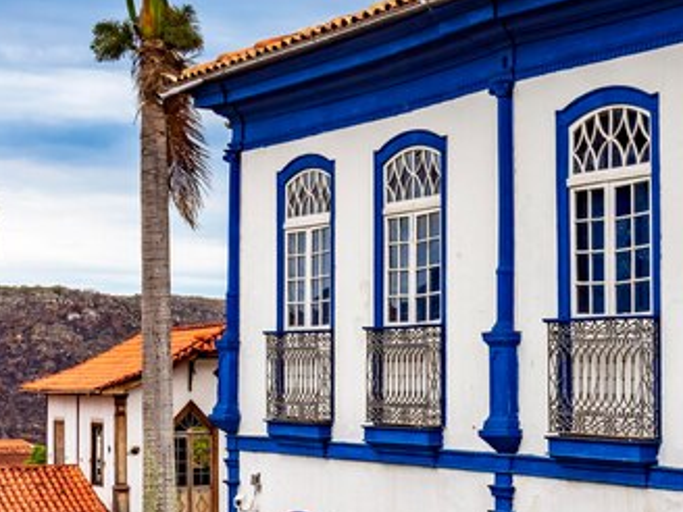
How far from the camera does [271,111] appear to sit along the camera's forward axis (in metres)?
17.0

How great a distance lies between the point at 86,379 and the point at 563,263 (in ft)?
63.5

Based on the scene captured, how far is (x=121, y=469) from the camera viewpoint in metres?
29.7

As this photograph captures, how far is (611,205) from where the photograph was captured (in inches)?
486

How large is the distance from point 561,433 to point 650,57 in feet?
9.05

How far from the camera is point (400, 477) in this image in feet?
48.5

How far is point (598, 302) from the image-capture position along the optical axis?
12537mm

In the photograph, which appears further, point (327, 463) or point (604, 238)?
point (327, 463)

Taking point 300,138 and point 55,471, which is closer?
point 300,138

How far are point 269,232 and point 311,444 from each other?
222 centimetres

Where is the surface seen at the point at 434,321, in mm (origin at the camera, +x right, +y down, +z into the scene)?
(762, 539, 14492)

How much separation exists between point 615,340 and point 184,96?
8.96 metres

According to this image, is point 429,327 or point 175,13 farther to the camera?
point 175,13

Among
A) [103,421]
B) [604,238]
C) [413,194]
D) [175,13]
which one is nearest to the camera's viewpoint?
[604,238]

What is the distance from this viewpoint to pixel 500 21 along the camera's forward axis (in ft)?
43.5

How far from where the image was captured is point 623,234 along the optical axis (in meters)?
12.2

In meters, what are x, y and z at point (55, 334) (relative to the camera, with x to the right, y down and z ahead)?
(-7.45, 2.03, 46.56)

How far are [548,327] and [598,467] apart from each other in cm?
111

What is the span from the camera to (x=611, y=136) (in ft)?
40.7

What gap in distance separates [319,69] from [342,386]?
2813 mm

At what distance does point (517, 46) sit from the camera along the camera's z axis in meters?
13.4

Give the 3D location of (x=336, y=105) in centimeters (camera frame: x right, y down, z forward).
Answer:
(-5, -136, 1592)

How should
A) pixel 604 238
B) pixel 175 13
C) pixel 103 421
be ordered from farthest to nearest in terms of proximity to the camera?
pixel 103 421
pixel 175 13
pixel 604 238
